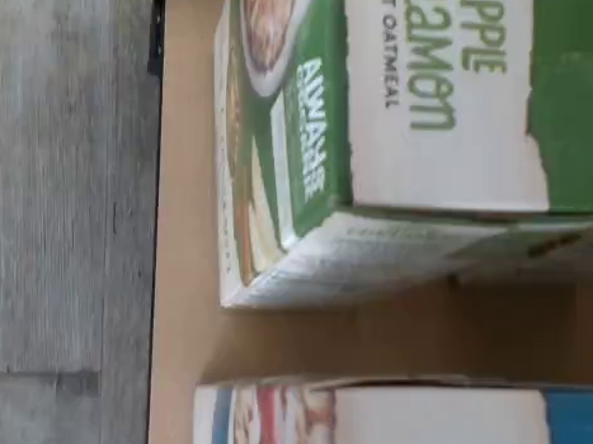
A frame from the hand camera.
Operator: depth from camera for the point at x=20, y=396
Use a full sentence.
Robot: From where the picture was taken, the point at x=20, y=396 is about 0.393 m away.
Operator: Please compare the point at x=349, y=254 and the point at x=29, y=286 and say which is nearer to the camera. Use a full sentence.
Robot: Of the point at x=349, y=254 and the point at x=29, y=286, the camera is closer to the point at x=349, y=254.
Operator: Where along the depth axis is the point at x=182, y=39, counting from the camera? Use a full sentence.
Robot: The point at x=182, y=39 lies at roughly 0.367 m from the camera.
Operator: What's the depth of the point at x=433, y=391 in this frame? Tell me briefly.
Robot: The point at x=433, y=391 sits 0.143 m from the camera.
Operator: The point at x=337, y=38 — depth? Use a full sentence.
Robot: The picture puts the point at x=337, y=38 at a depth of 0.155 m.
